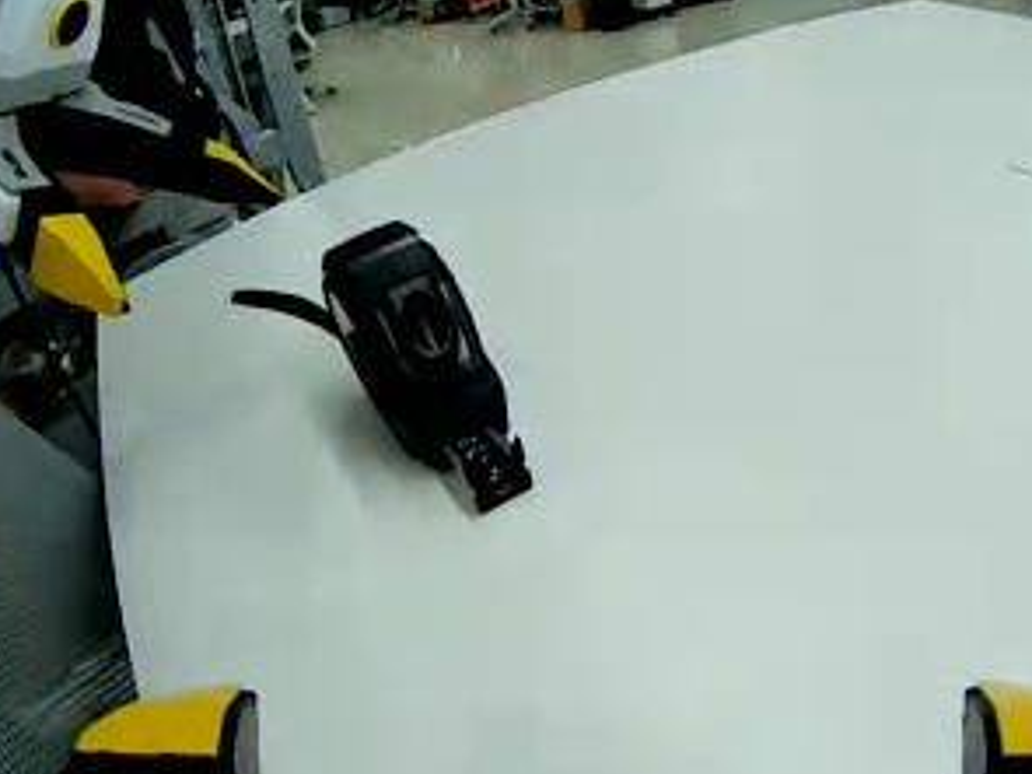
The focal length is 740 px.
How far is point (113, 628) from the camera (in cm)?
25.8
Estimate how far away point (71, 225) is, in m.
0.219
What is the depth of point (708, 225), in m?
0.434
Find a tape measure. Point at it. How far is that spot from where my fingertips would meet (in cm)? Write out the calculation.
Where the fingertips would meet: at (635, 690), depth ≈ 12.5 cm
Tape measure: at (418, 327), depth ≈ 26.9 cm
Ahead = object depth − fingertip depth = 26.9 − 12.5 = 14.4 cm
Right of the fingertips ≈ -7.7 cm
Down from the fingertips ≈ -7.1 cm
Distance = √(ahead² + right² + down²) = √(14.4² + (-7.7)² + (-7.1)²) = 17.8 cm
